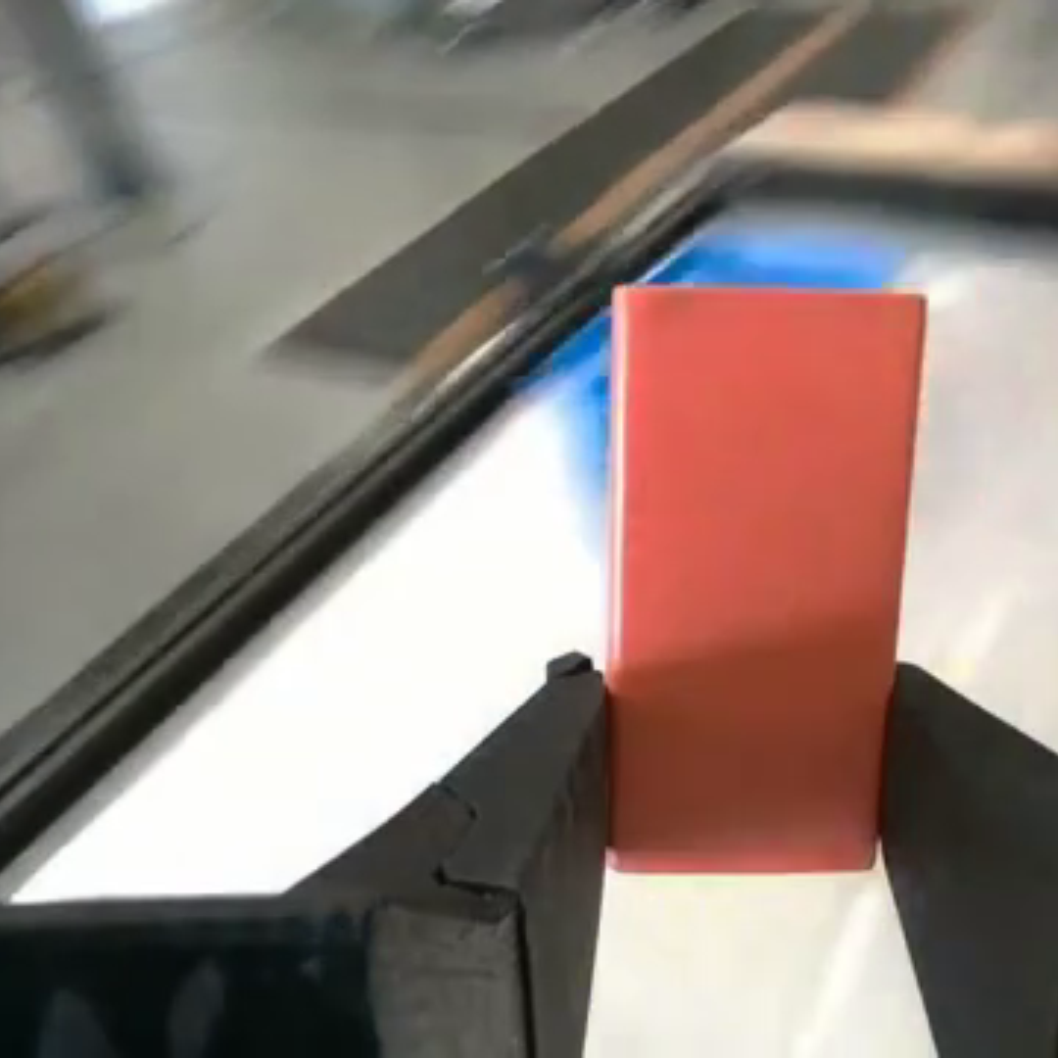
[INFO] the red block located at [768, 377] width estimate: 2.8 cm
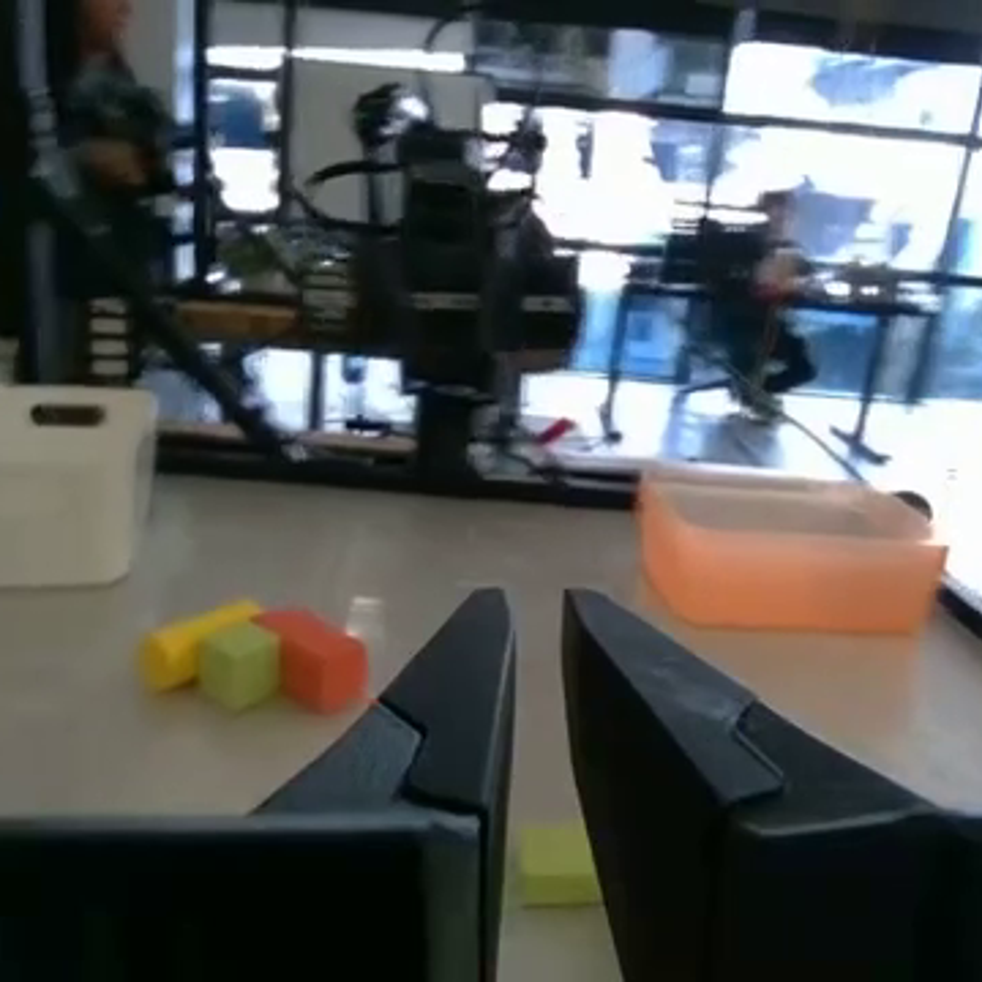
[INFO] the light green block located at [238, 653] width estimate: 3.7 cm
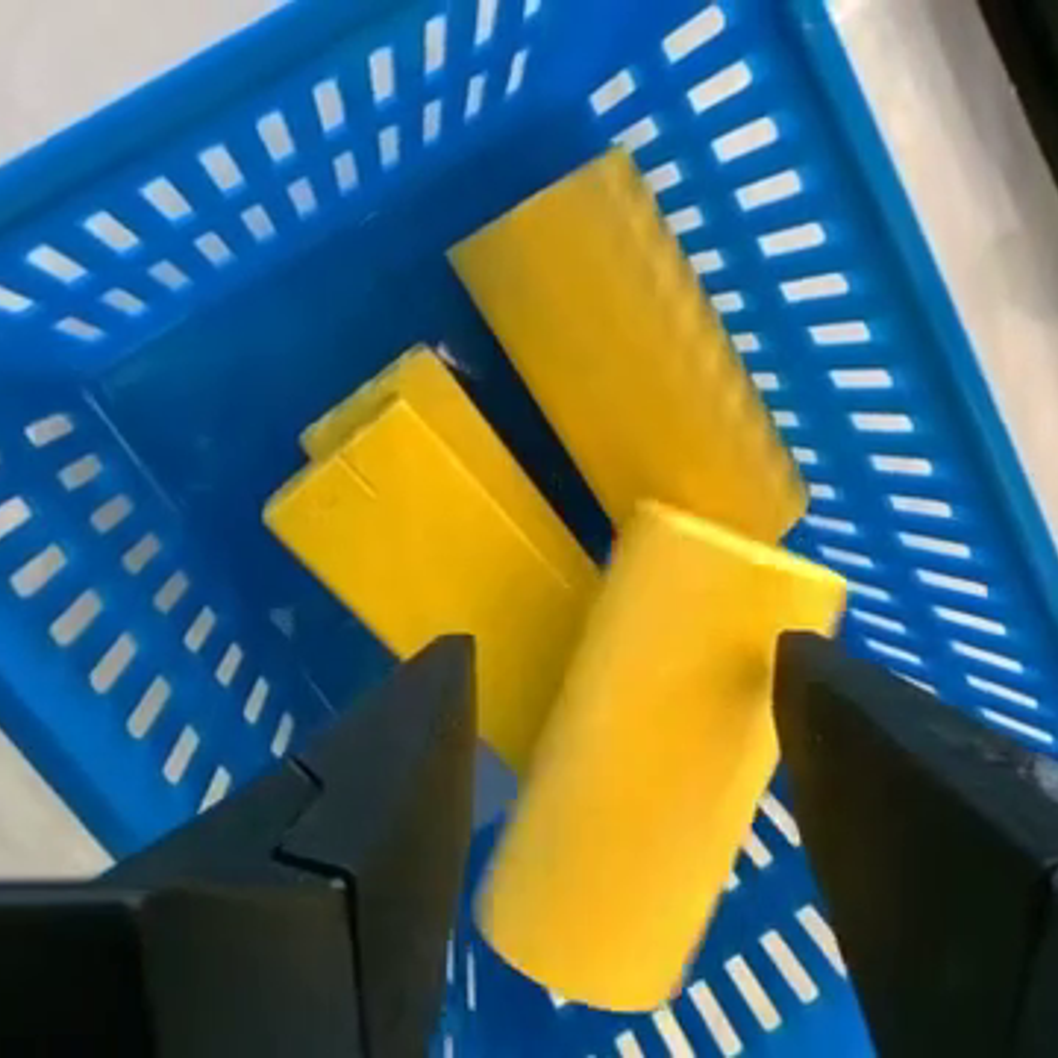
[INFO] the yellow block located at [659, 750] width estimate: 2.7 cm
